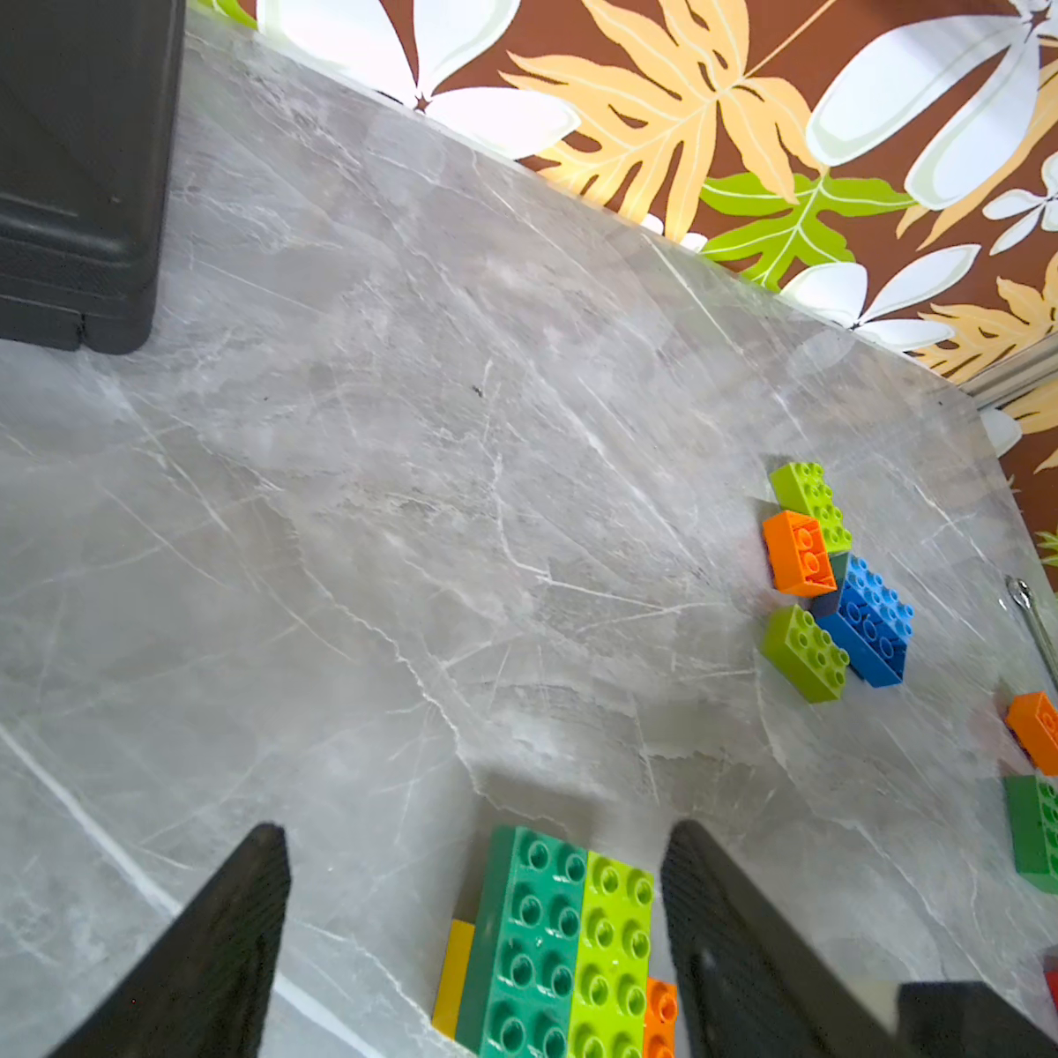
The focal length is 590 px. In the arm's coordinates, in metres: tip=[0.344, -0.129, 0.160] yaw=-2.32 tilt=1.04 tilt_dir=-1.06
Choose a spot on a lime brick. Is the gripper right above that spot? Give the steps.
Lime brick: at (612, 997)
Going straight down, the gripper lands at: (284, 860)
Error right in the image ≈ 0.112 m
Error up in the image ≈ -0.041 m
Image right, in the arm's axes = (cos(yaw), sin(yaw)) = (cos(-2.32), sin(-2.32)) = (-0.681, -0.732)
Image up, in the arm's axes = (-sin(yaw), cos(yaw)) = (0.732, -0.681)
Move = error right × image right + error up × image up = 0.112 × (-0.681, -0.732) + (-0.041) × (0.732, -0.681) = (-0.106, -0.054) m
Target = tip + move = (0.344, -0.129) + (-0.106, -0.054) = (0.238, -0.183) m
Length of the move = √((-0.106)² + (-0.054)²) = 0.119 m
Lined up (within 0.02 m)? 0.119 ≥ 0.02, so no
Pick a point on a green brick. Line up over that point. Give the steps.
Green brick: at (517, 989)
Going straight down, the gripper lands at: (284, 860)
Error right in the image ≈ 0.073 m
Error up in the image ≈ -0.036 m
Image right, in the arm's axes = (cos(yaw), sin(yaw)) = (cos(-2.32), sin(-2.32)) = (-0.681, -0.732)
Image up, in the arm's axes = (-sin(yaw), cos(yaw)) = (0.732, -0.681)
Move = error right × image right + error up × image up = 0.073 × (-0.681, -0.732) + (-0.036) × (0.732, -0.681) = (-0.076, -0.029) m
Target = tip + move = (0.344, -0.129) + (-0.076, -0.029) = (0.268, -0.158) m
Length of the move = √((-0.076)² + (-0.029)²) = 0.081 m
Lined up already (within 0.02 m)? 0.081 ≥ 0.02, so no
